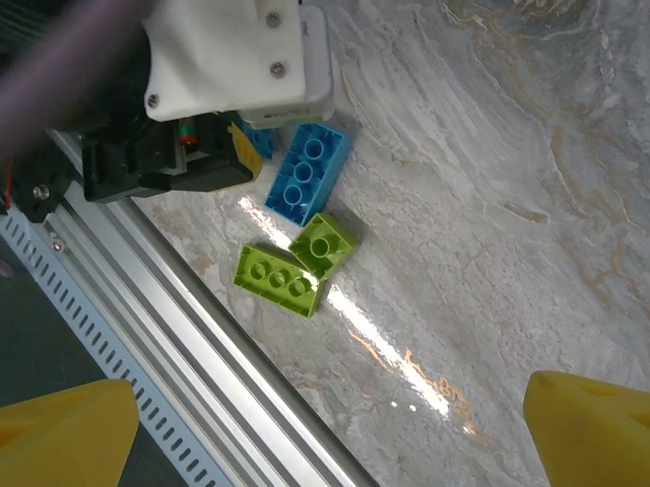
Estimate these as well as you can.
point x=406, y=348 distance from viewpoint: 26.0 cm
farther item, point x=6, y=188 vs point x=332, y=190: point x=6, y=188
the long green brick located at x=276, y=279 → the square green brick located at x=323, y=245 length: 4.6 cm
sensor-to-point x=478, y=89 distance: 23.2 cm
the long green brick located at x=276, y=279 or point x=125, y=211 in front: the long green brick located at x=276, y=279
